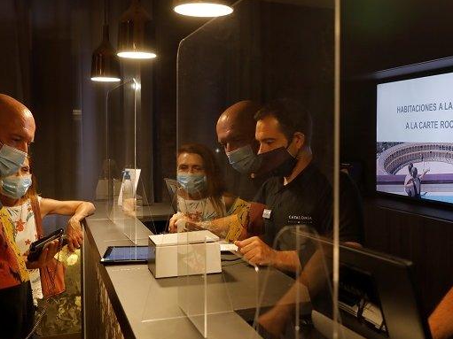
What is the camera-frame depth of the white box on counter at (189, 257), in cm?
185.1
